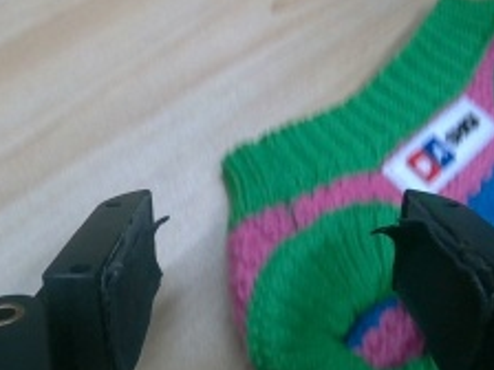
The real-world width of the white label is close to 1.5 centimeters.
